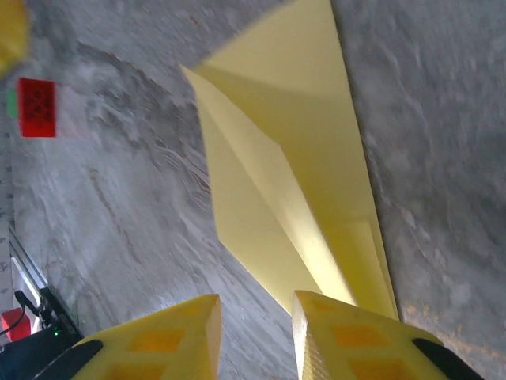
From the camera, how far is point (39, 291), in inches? around 19.3 inches
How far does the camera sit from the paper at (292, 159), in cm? around 14.9 centimeters
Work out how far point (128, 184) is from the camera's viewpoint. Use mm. around 261 millimeters
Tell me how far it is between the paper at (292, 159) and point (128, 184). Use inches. around 6.6 inches
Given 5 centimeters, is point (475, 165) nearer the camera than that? no
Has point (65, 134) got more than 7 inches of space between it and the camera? yes
